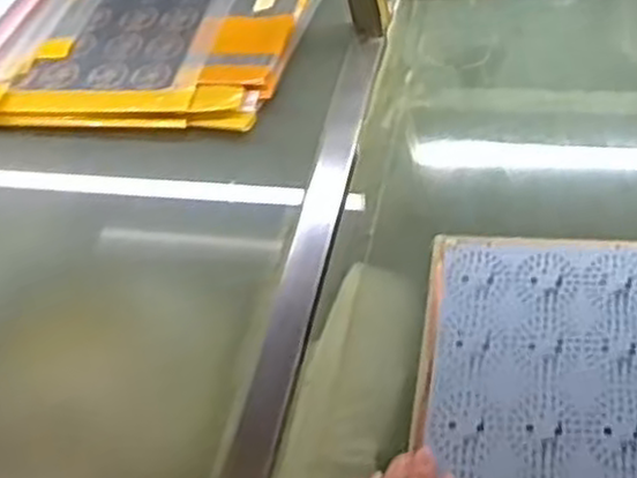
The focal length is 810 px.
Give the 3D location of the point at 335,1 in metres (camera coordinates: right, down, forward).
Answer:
(0.019, -0.249, 0.846)

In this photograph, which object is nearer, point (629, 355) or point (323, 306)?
point (629, 355)

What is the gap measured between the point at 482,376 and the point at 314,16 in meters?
0.436

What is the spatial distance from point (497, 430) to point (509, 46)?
1.287 feet

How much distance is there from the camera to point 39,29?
89.2 centimetres

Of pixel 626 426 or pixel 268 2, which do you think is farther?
pixel 268 2

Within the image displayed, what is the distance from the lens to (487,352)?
1.915 ft

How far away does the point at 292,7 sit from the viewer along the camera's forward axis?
0.841 metres

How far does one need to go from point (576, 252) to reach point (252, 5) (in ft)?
1.450

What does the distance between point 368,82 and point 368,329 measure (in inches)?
10.27

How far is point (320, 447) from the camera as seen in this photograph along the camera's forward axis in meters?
0.583

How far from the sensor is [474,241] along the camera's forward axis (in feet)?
2.092

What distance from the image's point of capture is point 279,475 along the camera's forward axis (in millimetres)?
579

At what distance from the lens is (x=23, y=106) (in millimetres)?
828

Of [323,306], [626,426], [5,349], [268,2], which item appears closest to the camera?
[626,426]

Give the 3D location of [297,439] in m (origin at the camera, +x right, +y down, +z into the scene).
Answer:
(-0.010, 0.136, 0.590)

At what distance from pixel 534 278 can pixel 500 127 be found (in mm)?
170

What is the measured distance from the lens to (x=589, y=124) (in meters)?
0.690

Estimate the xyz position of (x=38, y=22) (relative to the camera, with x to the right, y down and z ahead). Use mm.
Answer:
(-281, -228, 901)

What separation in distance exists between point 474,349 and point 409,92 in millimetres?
278

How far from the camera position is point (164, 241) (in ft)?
2.523

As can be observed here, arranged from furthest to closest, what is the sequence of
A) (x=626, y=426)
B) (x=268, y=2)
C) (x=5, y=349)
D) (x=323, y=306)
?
(x=268, y=2), (x=5, y=349), (x=323, y=306), (x=626, y=426)

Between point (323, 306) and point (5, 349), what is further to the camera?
point (5, 349)
